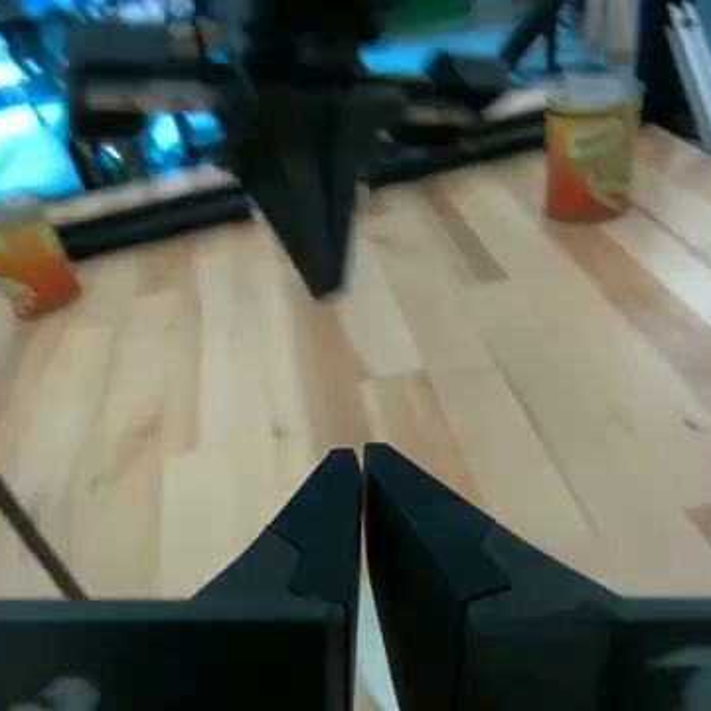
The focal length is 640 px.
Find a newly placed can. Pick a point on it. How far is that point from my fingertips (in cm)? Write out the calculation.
Where the fingertips would meet: pixel (356, 474), depth ≈ 11.0 cm
Newly placed can: pixel (595, 99), depth ≈ 47.2 cm
Ahead = object depth - fingertip depth = 47.2 - 11.0 = 36.2 cm
Right of the fingertips ≈ 21.2 cm
Down from the fingertips ≈ -21.4 cm
Straight-line distance = √(ahead² + right² + down²) = √(36.2² + 21.2² + (-21.4)²) = 47.1 cm
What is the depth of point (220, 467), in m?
0.391
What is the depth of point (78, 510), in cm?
38.6
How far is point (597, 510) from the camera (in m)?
0.314
